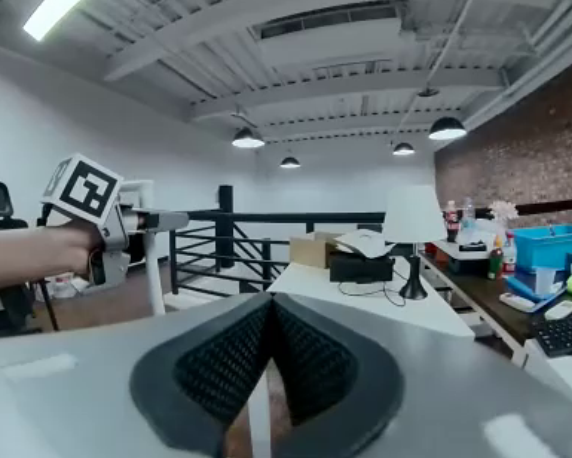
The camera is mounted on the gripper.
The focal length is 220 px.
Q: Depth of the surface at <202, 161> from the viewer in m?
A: 4.34
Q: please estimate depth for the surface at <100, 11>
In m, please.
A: 1.13
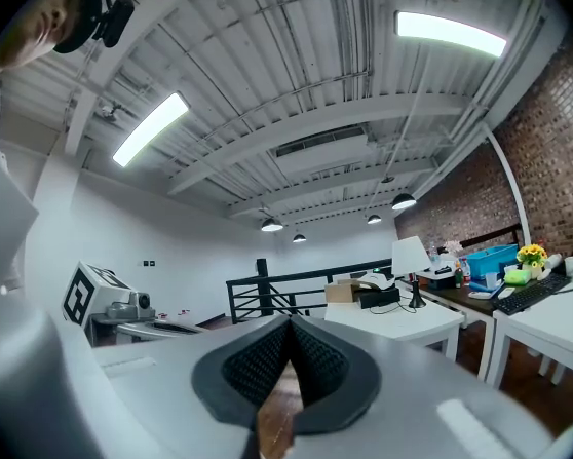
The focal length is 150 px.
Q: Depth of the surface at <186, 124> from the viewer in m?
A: 1.66
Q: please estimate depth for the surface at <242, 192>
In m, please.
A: 3.79
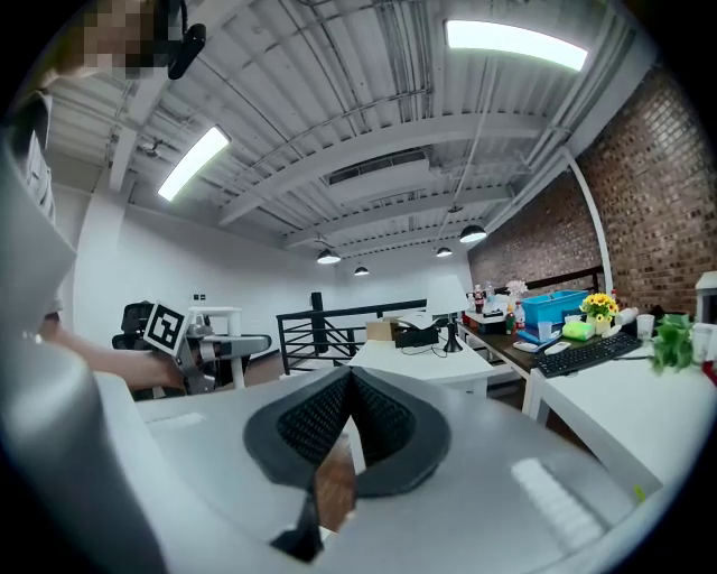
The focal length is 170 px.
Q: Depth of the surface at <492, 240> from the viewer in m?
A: 3.93
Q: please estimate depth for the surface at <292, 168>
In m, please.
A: 1.96
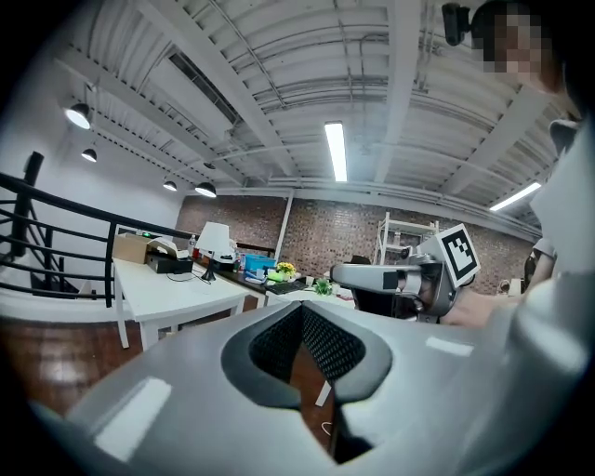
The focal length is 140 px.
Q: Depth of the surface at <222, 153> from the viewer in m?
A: 3.05
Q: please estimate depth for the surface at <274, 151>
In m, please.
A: 2.35
